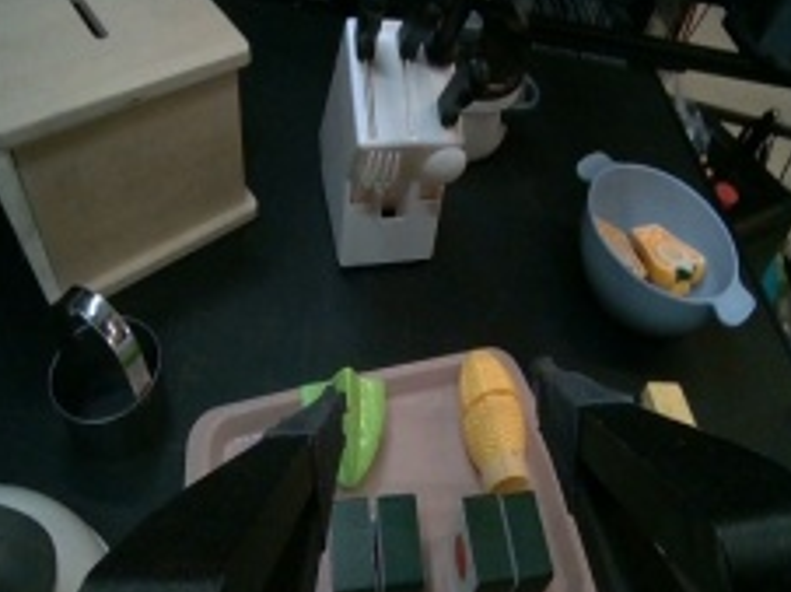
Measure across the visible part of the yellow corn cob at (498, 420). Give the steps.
Actual size ≈ 3.5 cm
Endpoints: (464, 425), (523, 417)
Size in the image = √((523 - 464)² + (425 - 417)²) = 60 px
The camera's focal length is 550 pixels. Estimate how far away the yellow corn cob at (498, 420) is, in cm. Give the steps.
Depth = focal length × actual size / size in the image = 550 × 3.5 / 60 = 32.1 cm
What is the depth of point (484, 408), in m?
0.322
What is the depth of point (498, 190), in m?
0.483
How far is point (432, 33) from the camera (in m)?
0.349
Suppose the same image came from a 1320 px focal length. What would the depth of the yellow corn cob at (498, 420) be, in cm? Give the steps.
Depth = focal length × actual size / size in the image = 1320 × 3.5 / 60 = 77.0 cm
